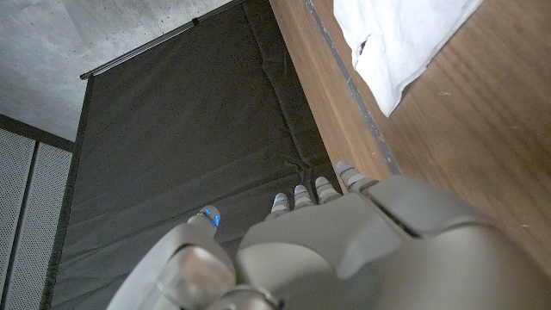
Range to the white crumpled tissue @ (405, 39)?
It's about 13.6 cm away.
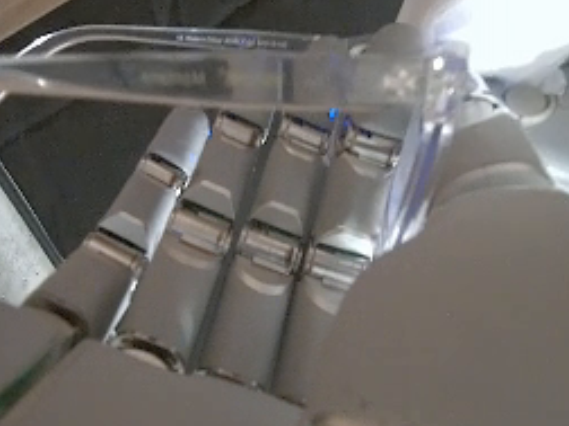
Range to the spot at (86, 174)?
It's about 75.2 cm away.
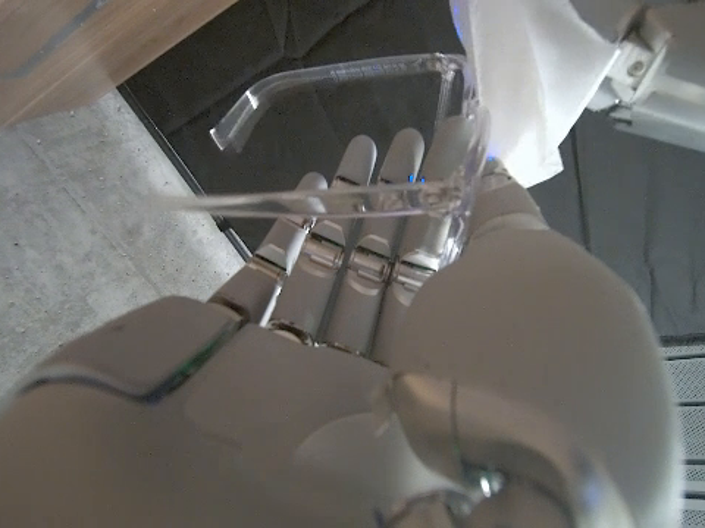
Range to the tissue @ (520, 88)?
It's about 12.4 cm away.
